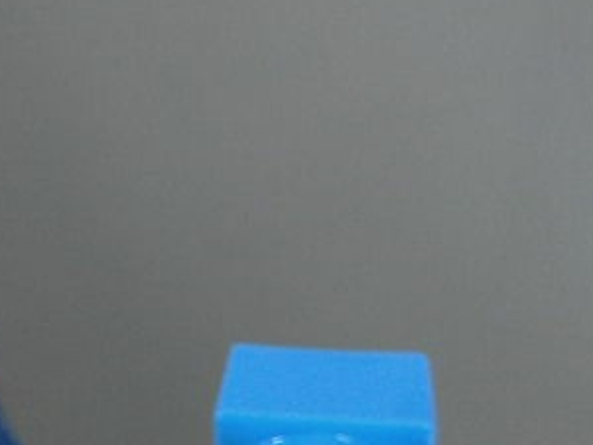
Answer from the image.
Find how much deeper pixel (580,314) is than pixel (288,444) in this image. 20.5 centimetres.
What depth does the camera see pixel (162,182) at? 32.2 centimetres.
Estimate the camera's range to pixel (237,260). 33.0 centimetres.
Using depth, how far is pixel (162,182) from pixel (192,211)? 1.5 centimetres.
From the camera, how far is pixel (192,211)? 32.5 centimetres.
